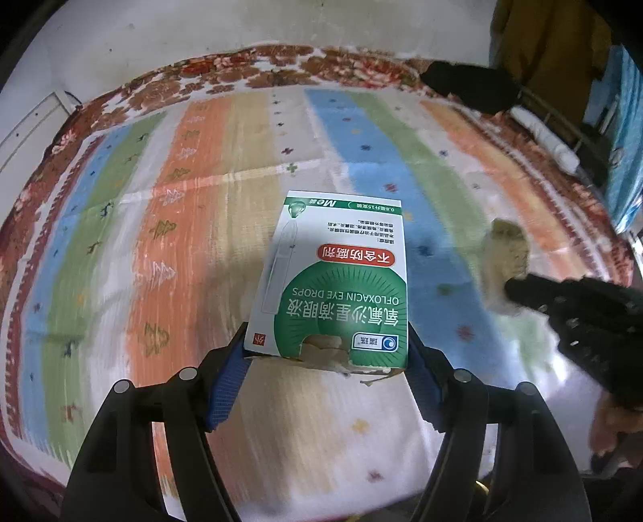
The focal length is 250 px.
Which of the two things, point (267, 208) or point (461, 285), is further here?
point (267, 208)

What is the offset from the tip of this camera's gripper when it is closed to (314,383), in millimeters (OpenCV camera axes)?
(-10, 73, 76)

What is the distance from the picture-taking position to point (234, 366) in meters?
0.086

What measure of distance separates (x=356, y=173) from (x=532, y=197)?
45.7 cm

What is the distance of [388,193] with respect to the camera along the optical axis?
1.155ft

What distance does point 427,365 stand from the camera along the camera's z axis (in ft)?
0.260

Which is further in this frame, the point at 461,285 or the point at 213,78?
the point at 213,78

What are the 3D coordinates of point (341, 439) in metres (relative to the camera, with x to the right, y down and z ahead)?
(0.014, 0.153, 0.178)

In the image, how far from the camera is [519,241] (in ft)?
0.482

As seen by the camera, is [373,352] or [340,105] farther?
[340,105]

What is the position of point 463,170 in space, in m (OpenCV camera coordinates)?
(0.286, -0.197, 0.425)

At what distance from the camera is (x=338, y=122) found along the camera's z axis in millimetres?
461

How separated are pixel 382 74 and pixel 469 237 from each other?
0.756 meters

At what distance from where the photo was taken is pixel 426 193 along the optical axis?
36.5cm

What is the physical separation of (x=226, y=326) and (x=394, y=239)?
0.186 metres

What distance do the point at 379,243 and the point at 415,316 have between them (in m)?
0.160

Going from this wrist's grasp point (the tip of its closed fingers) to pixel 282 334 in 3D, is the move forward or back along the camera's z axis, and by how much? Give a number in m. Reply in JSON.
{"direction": "back", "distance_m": 0.031}

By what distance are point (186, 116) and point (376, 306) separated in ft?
2.105

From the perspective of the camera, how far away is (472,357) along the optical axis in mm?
224

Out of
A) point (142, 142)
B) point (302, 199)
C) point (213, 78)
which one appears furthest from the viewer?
point (213, 78)

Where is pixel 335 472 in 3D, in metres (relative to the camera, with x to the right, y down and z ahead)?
(0.009, 0.182, 0.160)

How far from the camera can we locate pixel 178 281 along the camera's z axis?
0.810 feet

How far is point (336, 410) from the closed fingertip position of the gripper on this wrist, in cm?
11.4

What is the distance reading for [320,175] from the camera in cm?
35.6

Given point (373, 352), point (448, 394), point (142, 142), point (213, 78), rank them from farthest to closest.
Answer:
1. point (213, 78)
2. point (142, 142)
3. point (373, 352)
4. point (448, 394)

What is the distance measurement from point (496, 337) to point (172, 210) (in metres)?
0.467

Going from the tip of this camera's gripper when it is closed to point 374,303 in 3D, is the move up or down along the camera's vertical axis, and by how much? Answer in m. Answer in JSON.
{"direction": "up", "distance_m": 0.018}
